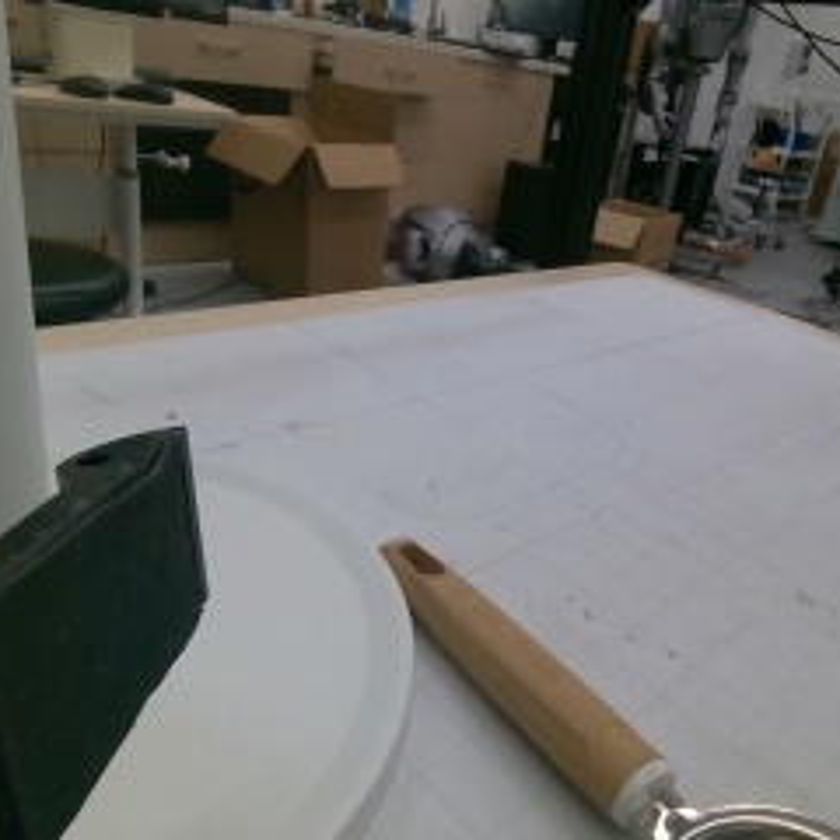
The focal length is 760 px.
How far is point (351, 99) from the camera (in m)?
2.453
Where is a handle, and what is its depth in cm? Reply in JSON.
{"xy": [603, 754], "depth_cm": 19.1}
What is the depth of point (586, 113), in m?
1.532
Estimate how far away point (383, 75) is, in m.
2.782
